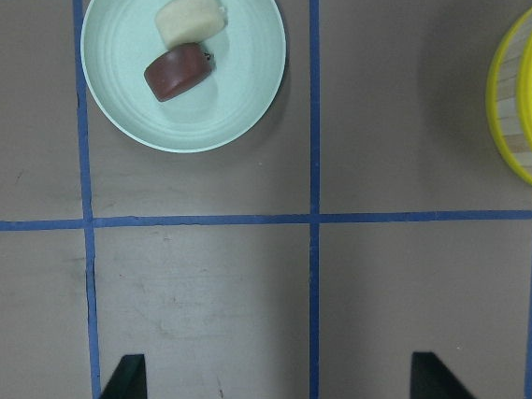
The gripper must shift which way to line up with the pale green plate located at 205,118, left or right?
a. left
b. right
a
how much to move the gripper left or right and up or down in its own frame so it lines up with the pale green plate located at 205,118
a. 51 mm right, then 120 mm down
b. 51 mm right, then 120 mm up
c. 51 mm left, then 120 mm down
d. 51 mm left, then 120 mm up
d
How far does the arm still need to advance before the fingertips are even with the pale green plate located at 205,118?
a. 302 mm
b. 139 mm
a
